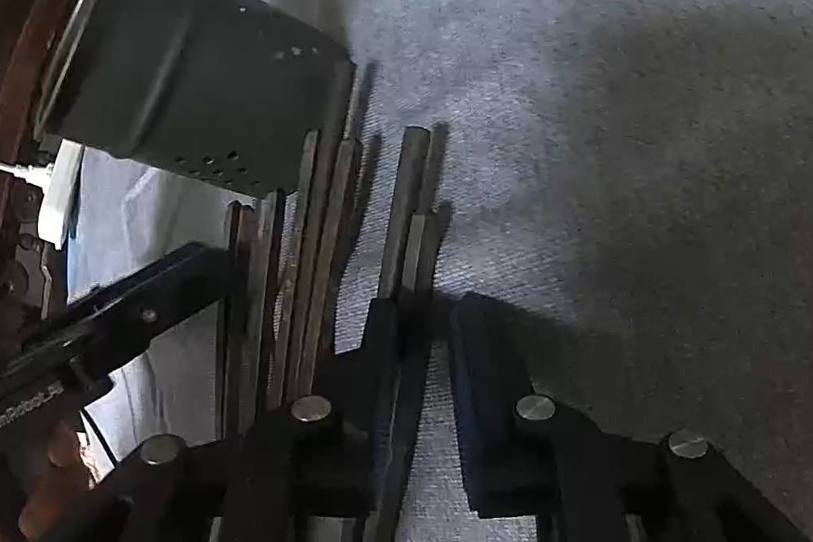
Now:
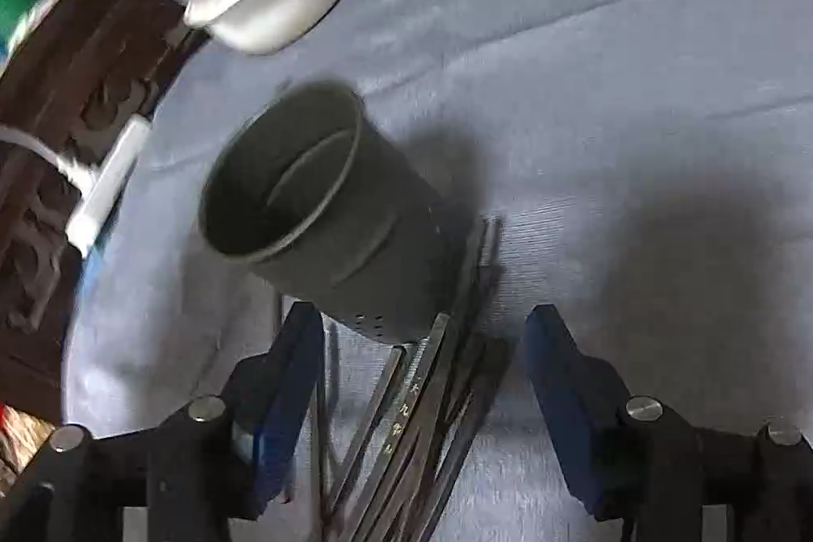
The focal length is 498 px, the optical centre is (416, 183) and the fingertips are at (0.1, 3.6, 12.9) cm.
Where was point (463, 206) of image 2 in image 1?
[333, 27]
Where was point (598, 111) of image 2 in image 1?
out of view
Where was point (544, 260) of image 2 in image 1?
[421, 33]
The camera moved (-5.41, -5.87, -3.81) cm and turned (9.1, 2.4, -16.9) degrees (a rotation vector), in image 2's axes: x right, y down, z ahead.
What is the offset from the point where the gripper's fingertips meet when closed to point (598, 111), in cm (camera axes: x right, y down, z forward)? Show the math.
In image 1: out of view, so can't triangulate
Depth by eye ≈ 24.9 cm
Right of the camera ≈ 9.6 cm
Down from the camera ≈ -3.8 cm
From the fingertips = (right, down, depth) - fingertips = (9.6, -3.8, 24.9) - (0.1, 3.6, 12.9) = (9.5, -7.4, 12.0) cm
Between the fingers? no
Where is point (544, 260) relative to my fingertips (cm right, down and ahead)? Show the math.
In image 1: (421, 33)
Lens distortion: small
With the camera's turn undone = (421, 33) rotated by (-9.1, -2.4, 16.9) degrees = (431, 120)
Disparity in y = 120 - 260 = -140 px
Pixels from centre = 120 - 183 = -63 px
Depth = (focal length × move down - pixels from centre × move ahead) / disparity = (498 × (-5.87) - (-63) × (-3.81)) / (-140) = (-2923.26 - 240.03) / (-140) = -3163.29 / (-140) = 22.6 cm
Right of the camera ≈ 6.0 cm
Down from the camera ≈ 3.6 cm
From the fingertips = (right, down, depth) - fingertips = (6.0, 3.6, 22.6) - (0.1, 3.6, 12.9) = (5.9, 0.0, 9.7) cm
Between the fingers? no
